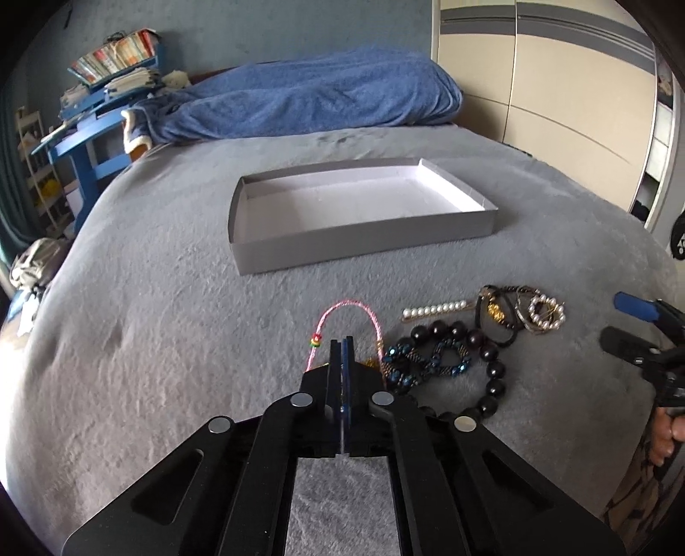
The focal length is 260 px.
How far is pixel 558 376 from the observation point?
0.142 meters

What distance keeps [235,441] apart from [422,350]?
0.460 ft

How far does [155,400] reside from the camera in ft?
0.449

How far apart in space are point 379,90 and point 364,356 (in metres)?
1.060

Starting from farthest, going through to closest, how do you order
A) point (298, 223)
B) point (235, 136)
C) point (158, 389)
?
1. point (235, 136)
2. point (298, 223)
3. point (158, 389)

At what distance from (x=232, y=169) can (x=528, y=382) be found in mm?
584

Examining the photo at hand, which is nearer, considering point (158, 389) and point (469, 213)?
point (158, 389)

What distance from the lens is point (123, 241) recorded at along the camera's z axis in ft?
0.933

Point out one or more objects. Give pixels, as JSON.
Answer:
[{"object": "pink-cord bracelet", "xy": [342, 305]}]

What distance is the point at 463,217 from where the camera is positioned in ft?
0.834

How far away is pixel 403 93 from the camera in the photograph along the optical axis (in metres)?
0.819

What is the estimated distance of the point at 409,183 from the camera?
15.41 inches

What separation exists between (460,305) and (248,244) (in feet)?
0.592

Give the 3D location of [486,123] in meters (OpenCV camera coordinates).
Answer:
(0.936, -1.038, 1.300)

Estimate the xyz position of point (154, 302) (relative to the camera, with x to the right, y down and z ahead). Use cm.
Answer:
(-18.1, 1.9, 20.7)

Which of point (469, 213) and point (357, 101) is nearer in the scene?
point (469, 213)

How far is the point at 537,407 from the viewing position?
128mm

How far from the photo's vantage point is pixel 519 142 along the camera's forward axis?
1121 millimetres
